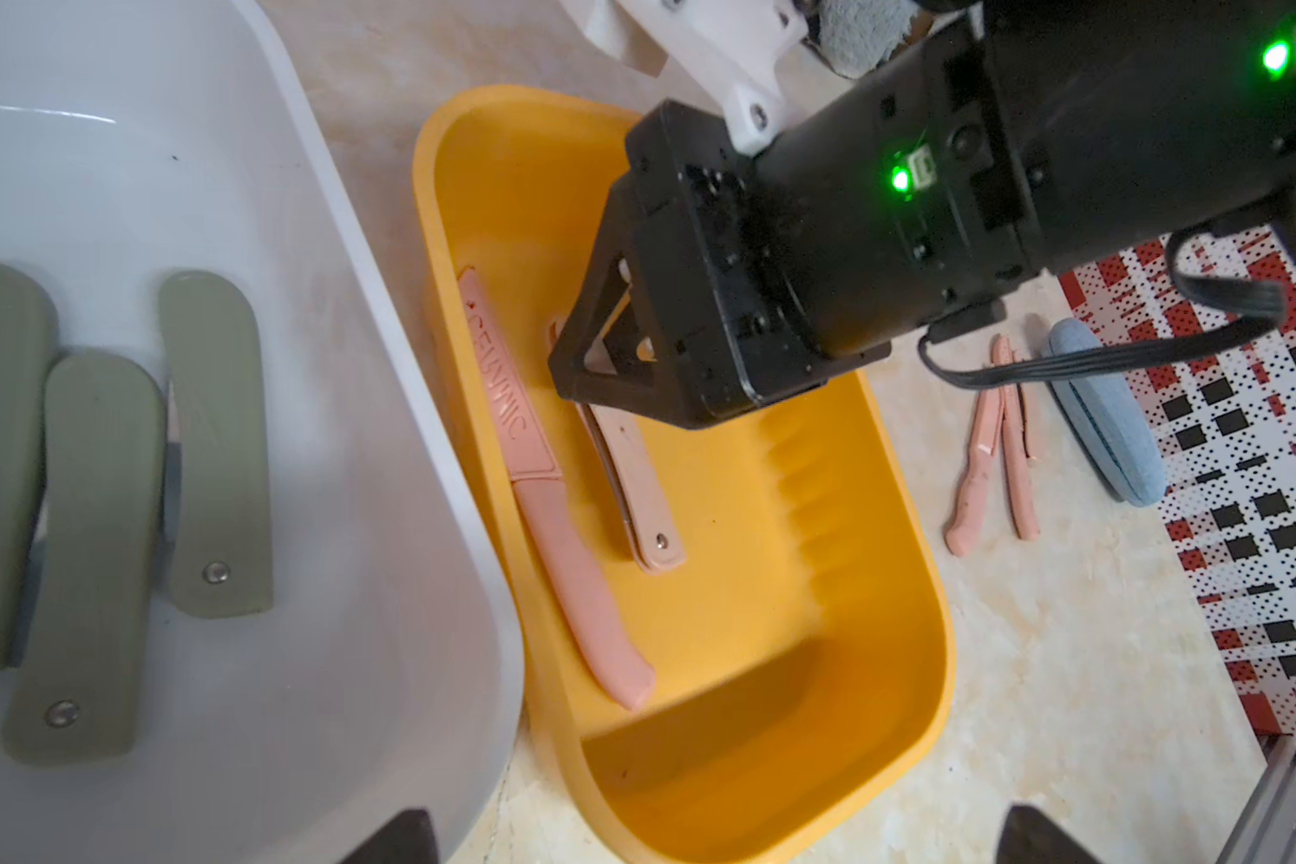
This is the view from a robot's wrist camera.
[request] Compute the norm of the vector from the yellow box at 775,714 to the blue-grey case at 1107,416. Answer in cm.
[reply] 38.8 cm
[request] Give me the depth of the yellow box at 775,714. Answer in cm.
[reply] 25.1 cm
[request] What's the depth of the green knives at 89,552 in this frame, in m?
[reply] 0.148 m
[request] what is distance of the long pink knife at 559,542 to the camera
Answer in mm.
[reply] 217 mm
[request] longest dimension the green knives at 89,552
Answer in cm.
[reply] 9.9 cm
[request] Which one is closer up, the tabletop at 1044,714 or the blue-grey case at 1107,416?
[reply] The tabletop
